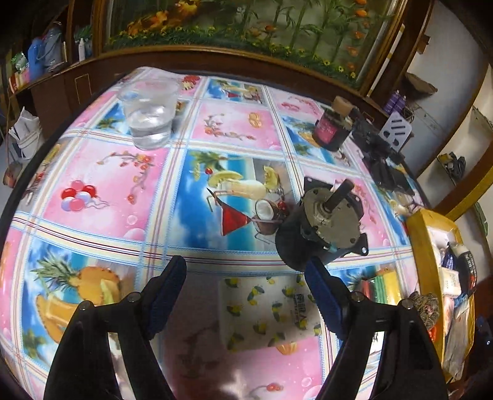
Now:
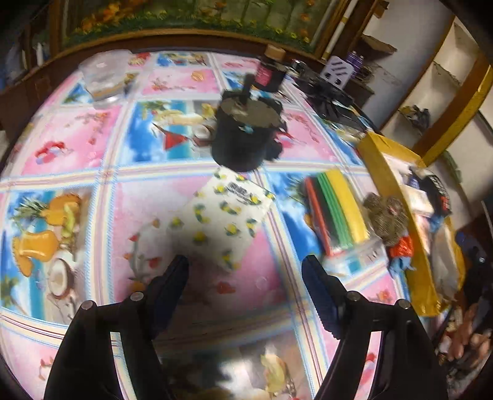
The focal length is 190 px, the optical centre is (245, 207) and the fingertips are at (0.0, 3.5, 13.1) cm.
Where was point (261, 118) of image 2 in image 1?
[345, 233]
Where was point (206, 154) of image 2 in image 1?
[271, 246]
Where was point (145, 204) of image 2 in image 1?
[201, 306]
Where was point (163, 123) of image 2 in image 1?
[220, 190]
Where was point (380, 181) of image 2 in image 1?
[421, 261]
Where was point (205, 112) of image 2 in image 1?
[268, 180]
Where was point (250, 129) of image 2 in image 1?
[335, 250]
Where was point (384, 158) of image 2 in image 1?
[429, 236]
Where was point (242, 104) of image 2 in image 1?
[328, 210]
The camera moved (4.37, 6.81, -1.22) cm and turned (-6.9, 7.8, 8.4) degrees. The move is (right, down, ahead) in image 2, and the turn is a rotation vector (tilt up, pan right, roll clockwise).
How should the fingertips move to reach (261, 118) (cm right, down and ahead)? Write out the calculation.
Match in image 1: (345, 233)
Lens distortion: too large to triangulate
Depth ≈ 15.1 cm
Right of the camera ≈ 1.4 cm
Down from the camera ≈ -7.7 cm
From the fingertips = (right, down, depth) - fingertips = (1.4, -7.7, 15.1) - (0.0, 3.5, 13.1) = (1.4, -11.2, 2.0) cm
Between the fingers? no
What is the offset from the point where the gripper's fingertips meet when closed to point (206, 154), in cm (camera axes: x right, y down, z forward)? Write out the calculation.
Match in image 1: (271, 246)
Lens distortion: small
With the camera's turn undone = (271, 246) rotated by (6.9, -7.8, -8.4) degrees = (248, 220)
Disparity in y = 220 - 154 = 66 px
Pixels from centre = 220 - 207 = 13 px
Depth = (focal length · move down - pixels from centre · move ahead) / disparity = (190 · 6.81 - 13 · (-1.22)) / 66 = (1293.9 - (-15.86)) / 66 = 1309.76 / 66 = 19.8 cm
Right of the camera ≈ -4.2 cm
Down from the camera ≈ -5.7 cm
From the fingertips = (right, down, depth) - fingertips = (-4.2, -5.7, 19.8) - (0.0, 3.5, 13.1) = (-4.2, -9.2, 6.7) cm
Between the fingers? no
